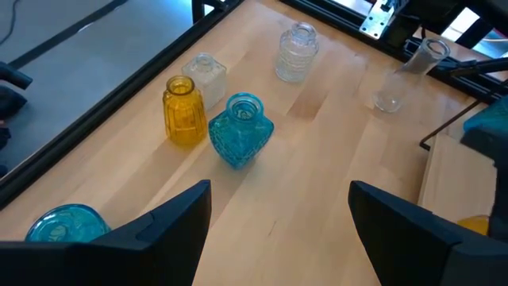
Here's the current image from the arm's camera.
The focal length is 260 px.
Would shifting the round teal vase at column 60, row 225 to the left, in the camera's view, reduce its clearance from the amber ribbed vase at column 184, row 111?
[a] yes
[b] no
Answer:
b
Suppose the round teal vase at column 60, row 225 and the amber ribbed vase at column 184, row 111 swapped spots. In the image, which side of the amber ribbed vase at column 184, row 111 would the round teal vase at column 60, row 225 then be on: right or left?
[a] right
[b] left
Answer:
a
